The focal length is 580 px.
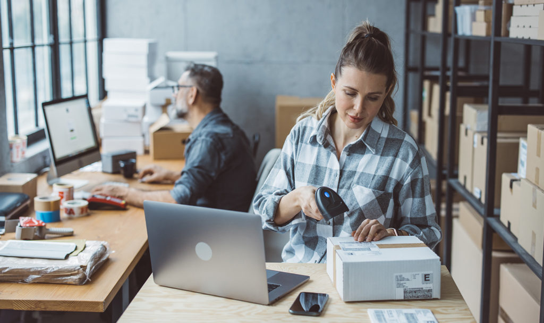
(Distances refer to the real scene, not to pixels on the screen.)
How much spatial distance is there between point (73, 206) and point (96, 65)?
2.75 metres

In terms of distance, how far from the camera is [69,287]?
1.79 meters

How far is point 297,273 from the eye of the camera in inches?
66.2

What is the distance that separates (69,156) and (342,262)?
197 centimetres

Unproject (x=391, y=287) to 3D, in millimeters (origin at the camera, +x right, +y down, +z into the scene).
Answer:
(305, 320, 1473)

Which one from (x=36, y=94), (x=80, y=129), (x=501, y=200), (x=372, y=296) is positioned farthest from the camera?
(x=36, y=94)

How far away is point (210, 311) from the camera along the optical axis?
1.46 m

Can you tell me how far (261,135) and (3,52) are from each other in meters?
2.40

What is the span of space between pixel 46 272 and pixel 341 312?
37.0 inches

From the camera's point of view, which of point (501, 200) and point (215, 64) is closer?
point (501, 200)

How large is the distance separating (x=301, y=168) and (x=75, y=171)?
1951 millimetres

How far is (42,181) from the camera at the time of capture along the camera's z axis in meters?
3.18

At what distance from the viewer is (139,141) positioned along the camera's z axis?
3949mm

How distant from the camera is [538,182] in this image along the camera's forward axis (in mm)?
2156

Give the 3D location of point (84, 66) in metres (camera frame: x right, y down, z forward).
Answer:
(-1.51, -0.77, 4.66)

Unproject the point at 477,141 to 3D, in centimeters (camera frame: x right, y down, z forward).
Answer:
(103, -10, 291)

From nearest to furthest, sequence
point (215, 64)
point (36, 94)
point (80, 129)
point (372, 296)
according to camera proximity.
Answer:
1. point (372, 296)
2. point (80, 129)
3. point (36, 94)
4. point (215, 64)

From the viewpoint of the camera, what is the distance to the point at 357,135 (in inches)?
75.0

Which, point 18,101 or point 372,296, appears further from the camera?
point 18,101

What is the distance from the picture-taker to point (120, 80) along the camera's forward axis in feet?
14.2

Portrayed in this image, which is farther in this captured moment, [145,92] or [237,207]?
[145,92]

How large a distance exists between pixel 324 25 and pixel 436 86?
1328 mm

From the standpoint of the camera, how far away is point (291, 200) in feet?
5.78
